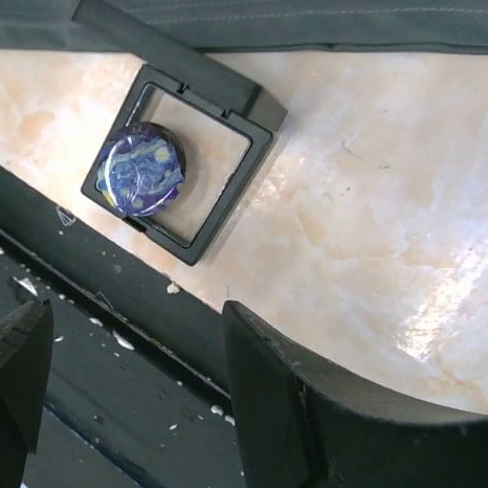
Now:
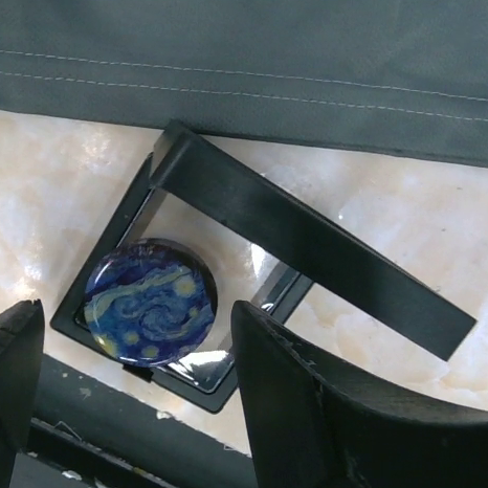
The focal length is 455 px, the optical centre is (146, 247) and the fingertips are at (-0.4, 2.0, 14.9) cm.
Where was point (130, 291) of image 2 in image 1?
[125, 158]
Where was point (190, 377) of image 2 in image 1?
[172, 233]
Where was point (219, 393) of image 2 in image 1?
[193, 247]
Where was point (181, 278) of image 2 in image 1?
[160, 148]
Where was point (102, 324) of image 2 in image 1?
[107, 182]
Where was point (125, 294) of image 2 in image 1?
[122, 161]
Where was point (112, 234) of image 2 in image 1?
[119, 122]
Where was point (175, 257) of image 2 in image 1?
[155, 133]
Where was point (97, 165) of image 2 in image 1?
[117, 82]
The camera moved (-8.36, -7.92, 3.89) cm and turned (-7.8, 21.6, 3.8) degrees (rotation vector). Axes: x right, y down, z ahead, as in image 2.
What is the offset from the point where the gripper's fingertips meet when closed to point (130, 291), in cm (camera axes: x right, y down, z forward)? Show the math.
Match in image 1: (125, 158)
Lens distortion: small
Corrected for the turn = (125, 158) rotated by (7.8, -21.6, -3.8) degrees = (-73, 86)
Disparity in y = 86 - 291 = -205 px
Pixels from centre = 86 - 247 = -161 px
Depth = (focal length * move down - pixels from centre * move ahead) / disparity = (455 * (-7.92) - (-161) * 3.89) / (-205) = (-3603.6 - (-626.29)) / (-205) = -2977.31 / (-205) = 14.5 cm
Right of the camera = (x - centre x) * depth / focal length = (130 - 146) * 14.5 / 455 = -0.5 cm
Down from the camera = (y - centre y) * depth / focal length = (291 - 247) * 14.5 / 455 = 1.4 cm
From the fingertips = (right, down, depth) - fingertips = (-0.5, 1.4, 14.5) - (-0.4, 2.0, 14.9) = (-0.1, -0.6, -0.4) cm
Between the fingers? yes
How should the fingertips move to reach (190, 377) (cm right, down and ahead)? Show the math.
Match in image 1: (172, 233)
Lens distortion: small
Corrected for the turn = (172, 233) rotated by (7.8, -21.6, -3.8) degrees = (-9, 171)
Disparity in y = 171 - 377 = -206 px
Pixels from centre = 171 - 247 = -76 px
Depth = (focal length * move down - pixels from centre * move ahead) / disparity = (455 * (-7.92) - (-76) * 3.89) / (-206) = (-3603.6 - (-295.64)) / (-206) = -3307.96 / (-206) = 16.1 cm
Right of the camera = (x - centre x) * depth / focal length = (190 - 146) * 16.1 / 455 = 1.6 cm
Down from the camera = (y - centre y) * depth / focal length = (377 - 247) * 16.1 / 455 = 4.6 cm
From the fingertips = (right, down, depth) - fingertips = (1.6, 4.6, 16.1) - (-0.4, 2.0, 14.9) = (2.0, 2.6, 1.2) cm
Between the fingers? no
